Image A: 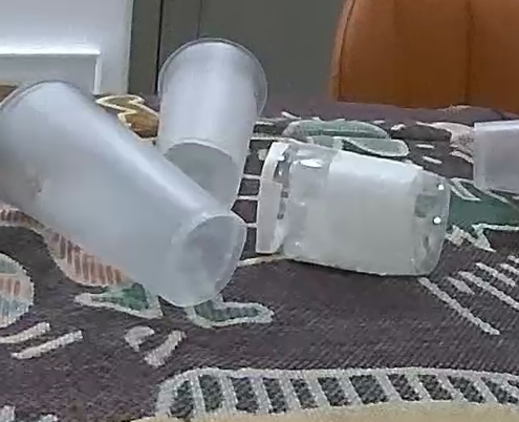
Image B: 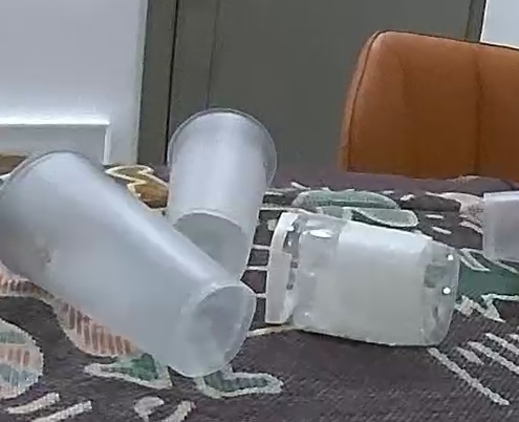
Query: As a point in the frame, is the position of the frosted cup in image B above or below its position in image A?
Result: Below.
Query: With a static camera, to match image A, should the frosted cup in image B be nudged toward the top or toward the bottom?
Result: Toward the top.
